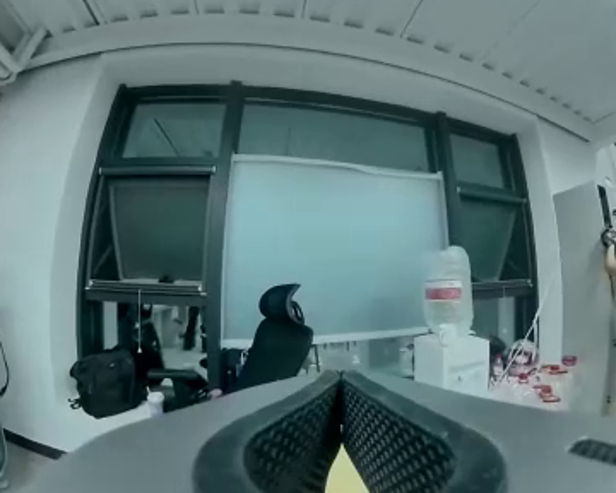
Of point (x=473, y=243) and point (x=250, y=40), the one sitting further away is point (x=473, y=243).
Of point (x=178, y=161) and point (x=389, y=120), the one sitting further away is point (x=389, y=120).
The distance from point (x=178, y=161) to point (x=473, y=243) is 238 cm.
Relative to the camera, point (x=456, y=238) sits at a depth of 177 cm.
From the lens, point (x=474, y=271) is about 201 cm away.
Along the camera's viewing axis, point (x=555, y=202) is 162 cm out.
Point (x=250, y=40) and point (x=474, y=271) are 251 cm apart.
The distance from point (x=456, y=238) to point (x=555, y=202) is 102 cm.
